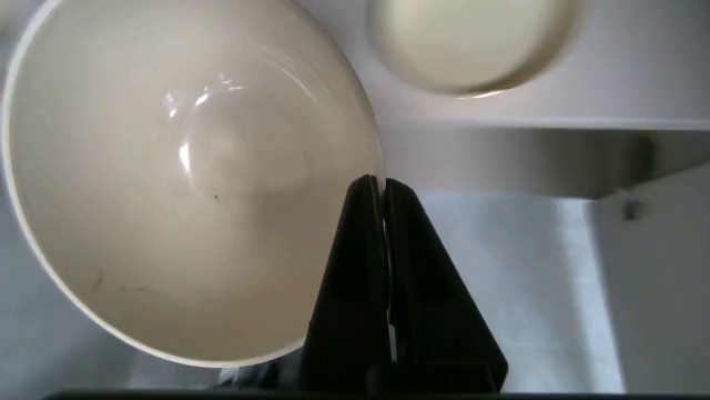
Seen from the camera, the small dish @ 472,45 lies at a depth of 26 centimetres.
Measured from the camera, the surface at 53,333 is 57 centimetres away.
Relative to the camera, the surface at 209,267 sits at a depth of 18 centimetres.
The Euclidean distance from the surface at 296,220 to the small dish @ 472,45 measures 18 centimetres.
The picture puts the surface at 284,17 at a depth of 14 centimetres.
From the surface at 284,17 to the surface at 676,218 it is 33 centimetres.
